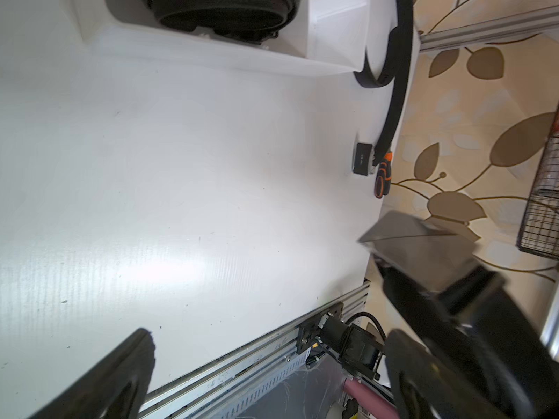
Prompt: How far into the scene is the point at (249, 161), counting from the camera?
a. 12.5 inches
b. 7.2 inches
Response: a

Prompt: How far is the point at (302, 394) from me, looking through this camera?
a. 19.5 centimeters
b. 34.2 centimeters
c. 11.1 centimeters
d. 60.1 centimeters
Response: d

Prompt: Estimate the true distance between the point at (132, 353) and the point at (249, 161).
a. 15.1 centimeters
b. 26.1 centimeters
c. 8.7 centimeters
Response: b

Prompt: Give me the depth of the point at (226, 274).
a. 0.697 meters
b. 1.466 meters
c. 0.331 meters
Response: c

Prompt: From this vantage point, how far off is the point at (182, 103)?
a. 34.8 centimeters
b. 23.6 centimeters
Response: b

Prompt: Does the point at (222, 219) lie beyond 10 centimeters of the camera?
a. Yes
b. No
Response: a

